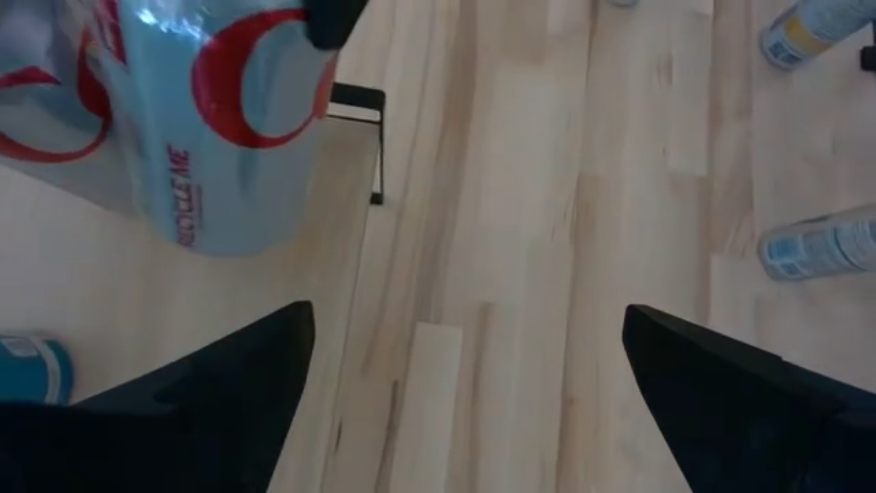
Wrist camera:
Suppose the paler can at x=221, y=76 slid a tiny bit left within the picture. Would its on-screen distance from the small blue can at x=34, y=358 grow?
no
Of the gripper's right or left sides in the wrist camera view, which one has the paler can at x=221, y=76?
left
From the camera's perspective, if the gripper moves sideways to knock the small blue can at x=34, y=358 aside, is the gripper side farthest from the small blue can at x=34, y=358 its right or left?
right
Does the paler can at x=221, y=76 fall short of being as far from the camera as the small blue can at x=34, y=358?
yes
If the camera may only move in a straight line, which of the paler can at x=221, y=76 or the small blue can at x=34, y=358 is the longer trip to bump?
the small blue can
